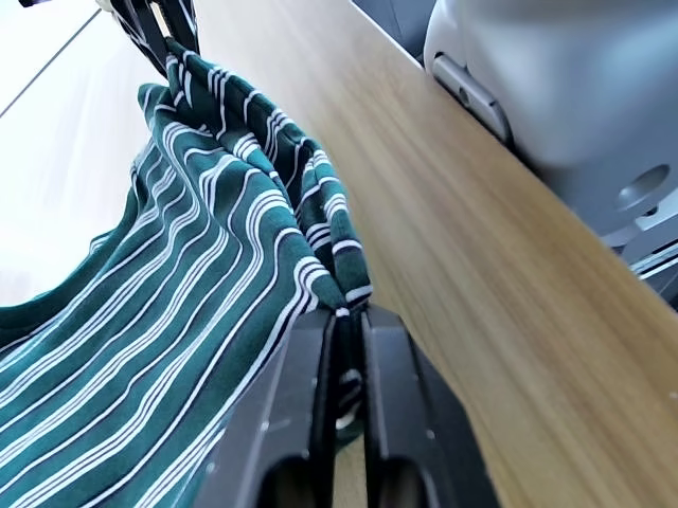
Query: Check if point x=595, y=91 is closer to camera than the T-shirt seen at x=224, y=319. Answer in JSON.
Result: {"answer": true}
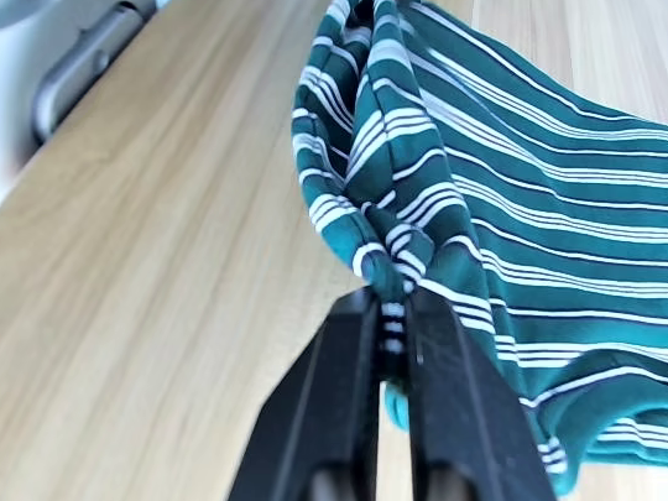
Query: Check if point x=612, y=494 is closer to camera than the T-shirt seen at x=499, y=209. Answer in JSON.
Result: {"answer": true}
